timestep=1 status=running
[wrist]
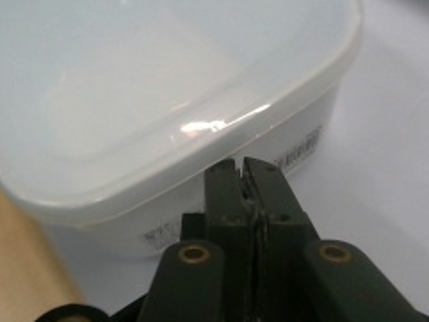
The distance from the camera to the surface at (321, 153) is 0.160 m.
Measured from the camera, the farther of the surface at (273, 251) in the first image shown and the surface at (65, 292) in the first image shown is the surface at (65, 292) in the first image shown.
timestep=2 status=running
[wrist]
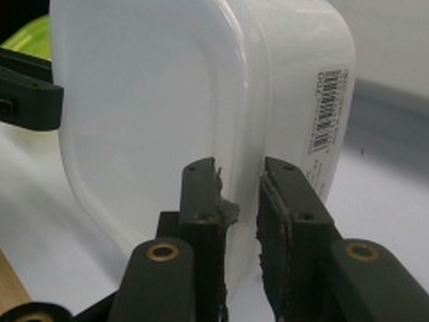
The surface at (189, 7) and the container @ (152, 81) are 0.042 m apart.
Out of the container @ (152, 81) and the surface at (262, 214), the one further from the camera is the container @ (152, 81).
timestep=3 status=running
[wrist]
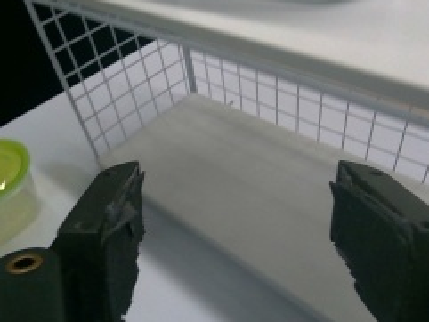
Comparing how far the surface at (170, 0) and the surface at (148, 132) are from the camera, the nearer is the surface at (170, 0).
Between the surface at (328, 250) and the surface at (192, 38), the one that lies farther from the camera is the surface at (328, 250).
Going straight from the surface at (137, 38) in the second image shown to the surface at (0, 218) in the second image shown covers 0.226 m.
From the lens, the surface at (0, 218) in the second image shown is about 0.301 m away.
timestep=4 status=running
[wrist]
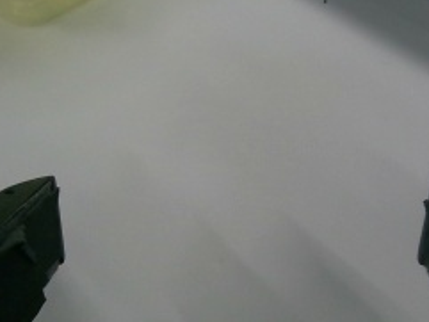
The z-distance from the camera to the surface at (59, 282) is 0.132 m.
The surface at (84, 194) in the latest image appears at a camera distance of 0.149 m.
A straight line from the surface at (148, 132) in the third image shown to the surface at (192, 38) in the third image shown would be 0.259 m long.
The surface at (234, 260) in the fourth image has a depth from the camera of 0.134 m.
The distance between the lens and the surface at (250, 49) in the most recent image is 0.182 m.
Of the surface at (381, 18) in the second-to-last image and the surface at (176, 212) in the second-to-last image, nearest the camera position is the surface at (381, 18) in the second-to-last image.
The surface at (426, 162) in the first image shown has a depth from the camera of 0.152 m.
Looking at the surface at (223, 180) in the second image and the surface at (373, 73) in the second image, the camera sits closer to the surface at (223, 180) in the second image.
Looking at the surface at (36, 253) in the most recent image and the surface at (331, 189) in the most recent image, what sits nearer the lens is the surface at (36, 253) in the most recent image.
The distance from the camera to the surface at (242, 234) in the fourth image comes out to 0.138 m.
